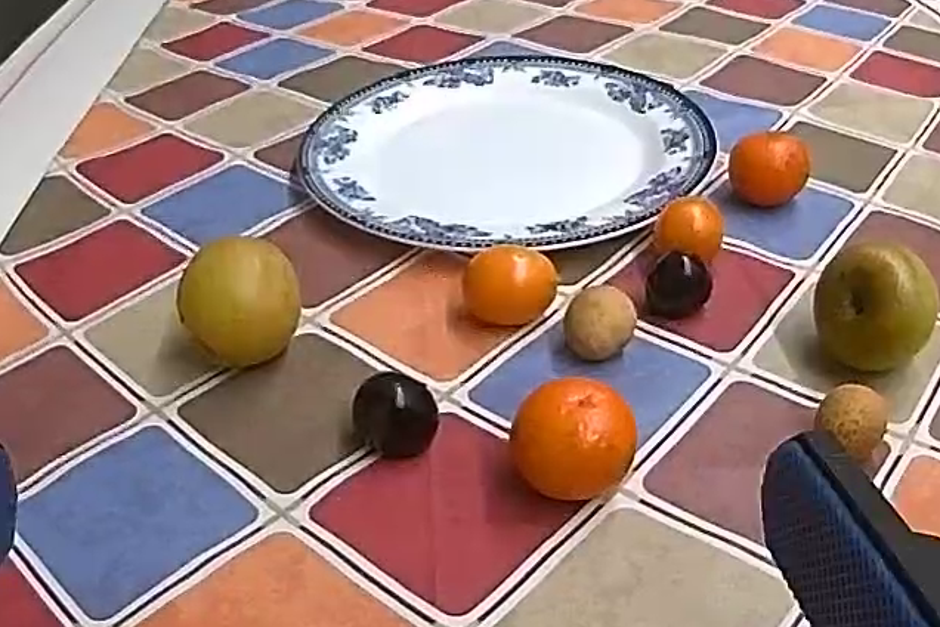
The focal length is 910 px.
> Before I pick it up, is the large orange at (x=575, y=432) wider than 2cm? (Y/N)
Y.
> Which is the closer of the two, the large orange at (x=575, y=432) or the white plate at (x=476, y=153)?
The large orange.
